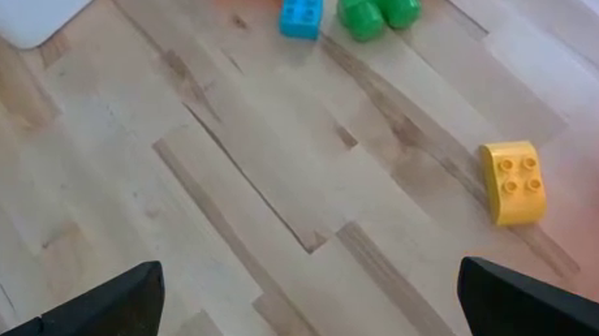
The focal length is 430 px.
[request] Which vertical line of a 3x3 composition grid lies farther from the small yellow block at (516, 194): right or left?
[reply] Left.
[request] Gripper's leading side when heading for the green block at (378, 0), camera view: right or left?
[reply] Right.
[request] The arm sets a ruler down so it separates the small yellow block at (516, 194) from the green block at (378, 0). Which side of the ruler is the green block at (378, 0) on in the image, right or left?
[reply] Left.
